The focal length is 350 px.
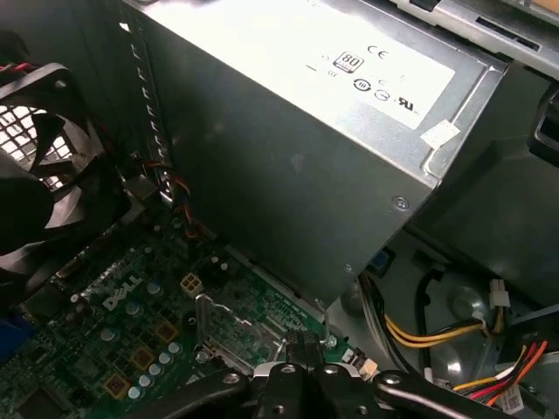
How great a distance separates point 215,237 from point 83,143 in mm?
117

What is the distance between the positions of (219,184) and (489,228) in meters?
0.175

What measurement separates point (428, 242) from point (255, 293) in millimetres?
143

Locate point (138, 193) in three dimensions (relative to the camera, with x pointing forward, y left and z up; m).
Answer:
(0.222, 0.091, 0.013)

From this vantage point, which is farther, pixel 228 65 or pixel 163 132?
pixel 163 132

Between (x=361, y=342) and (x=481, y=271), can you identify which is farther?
(x=481, y=271)

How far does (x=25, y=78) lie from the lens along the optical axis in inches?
4.20

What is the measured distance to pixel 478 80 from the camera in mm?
136

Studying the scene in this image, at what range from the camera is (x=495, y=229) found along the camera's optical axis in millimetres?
220

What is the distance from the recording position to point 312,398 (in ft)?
0.362

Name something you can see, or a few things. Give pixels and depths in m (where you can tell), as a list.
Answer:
- grey power supply (305, 132): 0.124 m
- black fan (43, 167)

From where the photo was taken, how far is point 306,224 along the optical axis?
169 mm

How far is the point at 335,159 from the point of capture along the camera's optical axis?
0.124m

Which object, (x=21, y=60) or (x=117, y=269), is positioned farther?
(x=117, y=269)

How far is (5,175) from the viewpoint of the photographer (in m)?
0.123

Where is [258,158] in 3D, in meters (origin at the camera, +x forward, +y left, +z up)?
(0.155, 0.010, 0.025)

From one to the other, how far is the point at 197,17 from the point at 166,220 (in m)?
0.144

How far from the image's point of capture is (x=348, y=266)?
171mm
